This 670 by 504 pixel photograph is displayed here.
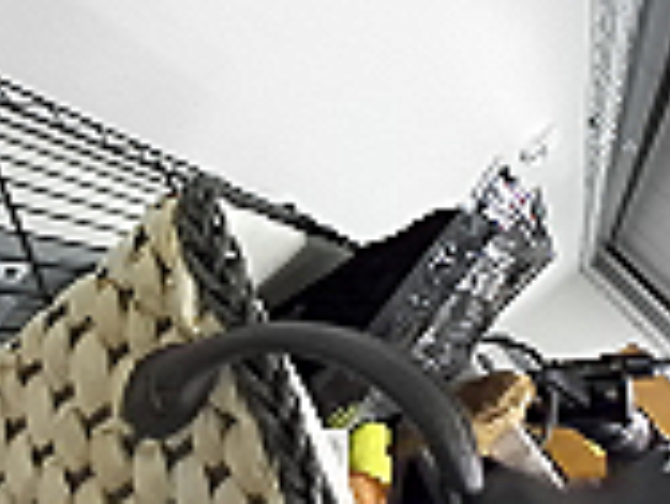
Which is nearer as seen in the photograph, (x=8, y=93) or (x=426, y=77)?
(x=8, y=93)

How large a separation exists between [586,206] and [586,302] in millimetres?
1858

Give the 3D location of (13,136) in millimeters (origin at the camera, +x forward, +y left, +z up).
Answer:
(578, 379, 136)

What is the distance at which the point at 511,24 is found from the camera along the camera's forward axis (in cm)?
96.5

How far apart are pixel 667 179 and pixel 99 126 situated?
2.779m

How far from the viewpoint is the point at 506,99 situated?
1165 millimetres

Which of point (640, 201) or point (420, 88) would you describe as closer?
point (420, 88)

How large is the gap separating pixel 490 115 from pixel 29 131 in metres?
0.980

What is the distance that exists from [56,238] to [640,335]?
13.709 ft

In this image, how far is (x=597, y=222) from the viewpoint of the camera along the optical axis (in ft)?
8.672

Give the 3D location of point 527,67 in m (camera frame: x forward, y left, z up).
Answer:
(1.116, -0.450, 0.431)

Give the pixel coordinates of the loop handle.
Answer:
[313,340]

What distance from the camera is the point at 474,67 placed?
100.1cm

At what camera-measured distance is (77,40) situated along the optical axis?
0.553 metres

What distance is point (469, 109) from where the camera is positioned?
1.112 m

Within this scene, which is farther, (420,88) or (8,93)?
(420,88)

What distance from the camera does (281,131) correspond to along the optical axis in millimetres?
837

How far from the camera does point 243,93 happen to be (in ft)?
2.425
